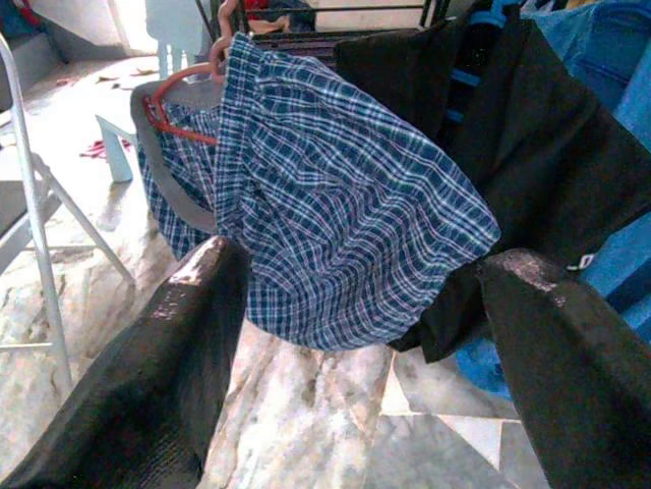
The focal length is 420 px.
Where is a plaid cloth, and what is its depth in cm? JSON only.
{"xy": [353, 214], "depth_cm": 38.5}
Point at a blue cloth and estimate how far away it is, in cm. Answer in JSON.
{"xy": [600, 40], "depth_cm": 38.7}
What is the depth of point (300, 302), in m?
0.506
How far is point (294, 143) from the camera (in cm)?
37.1
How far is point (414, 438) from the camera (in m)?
0.852
